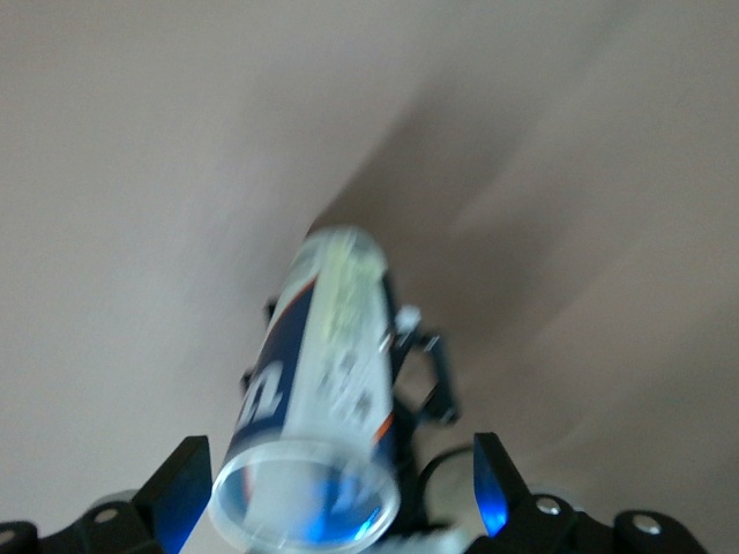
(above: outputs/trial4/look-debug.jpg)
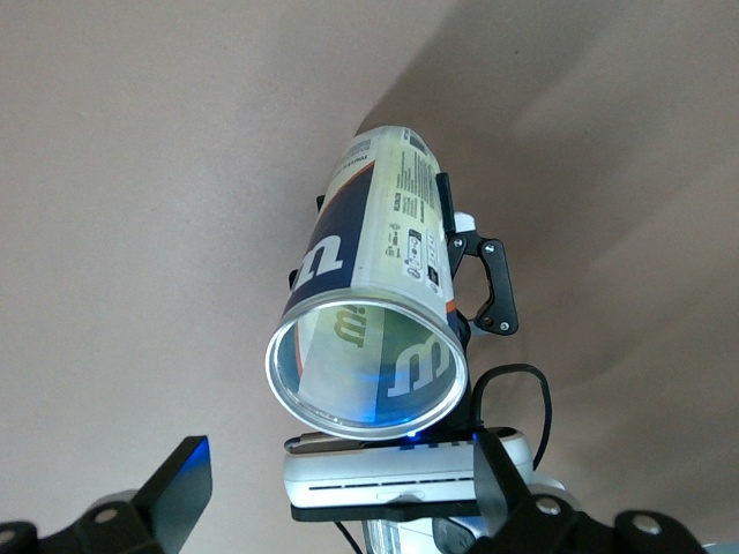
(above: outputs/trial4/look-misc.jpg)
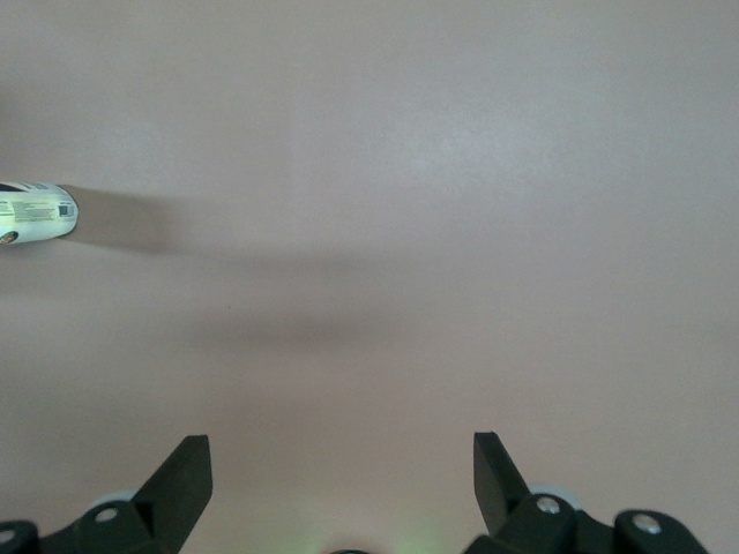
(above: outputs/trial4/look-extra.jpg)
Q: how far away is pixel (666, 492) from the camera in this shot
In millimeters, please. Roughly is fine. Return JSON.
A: {"value_mm": 649}
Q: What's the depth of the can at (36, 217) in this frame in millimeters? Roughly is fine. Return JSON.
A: {"value_mm": 530}
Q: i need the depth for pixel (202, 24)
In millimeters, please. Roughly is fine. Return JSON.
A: {"value_mm": 559}
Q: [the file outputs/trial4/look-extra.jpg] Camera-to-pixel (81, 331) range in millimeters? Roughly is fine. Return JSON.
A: {"value_mm": 640}
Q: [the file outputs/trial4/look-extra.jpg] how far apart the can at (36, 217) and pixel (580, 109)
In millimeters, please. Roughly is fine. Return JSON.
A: {"value_mm": 680}
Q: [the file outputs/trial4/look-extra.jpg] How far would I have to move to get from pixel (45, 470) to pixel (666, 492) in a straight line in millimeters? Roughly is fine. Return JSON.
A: {"value_mm": 935}
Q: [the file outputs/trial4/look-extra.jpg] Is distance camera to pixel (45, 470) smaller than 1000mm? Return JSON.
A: {"value": true}
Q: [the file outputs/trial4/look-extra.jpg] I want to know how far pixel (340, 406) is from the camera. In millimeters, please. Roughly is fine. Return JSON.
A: {"value_mm": 645}
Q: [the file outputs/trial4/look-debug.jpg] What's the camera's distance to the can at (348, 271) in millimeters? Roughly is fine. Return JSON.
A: {"value_mm": 281}
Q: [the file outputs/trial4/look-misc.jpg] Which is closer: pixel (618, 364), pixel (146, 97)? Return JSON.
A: {"value": "pixel (146, 97)"}
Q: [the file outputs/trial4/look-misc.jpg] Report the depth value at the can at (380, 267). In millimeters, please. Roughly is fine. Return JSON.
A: {"value_mm": 168}
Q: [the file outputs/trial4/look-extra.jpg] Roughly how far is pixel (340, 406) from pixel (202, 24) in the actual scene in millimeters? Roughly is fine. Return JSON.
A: {"value_mm": 540}
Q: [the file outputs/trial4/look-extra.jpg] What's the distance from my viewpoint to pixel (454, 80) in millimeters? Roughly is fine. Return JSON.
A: {"value_mm": 559}
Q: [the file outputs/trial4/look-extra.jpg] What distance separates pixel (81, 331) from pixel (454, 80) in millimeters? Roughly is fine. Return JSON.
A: {"value_mm": 622}
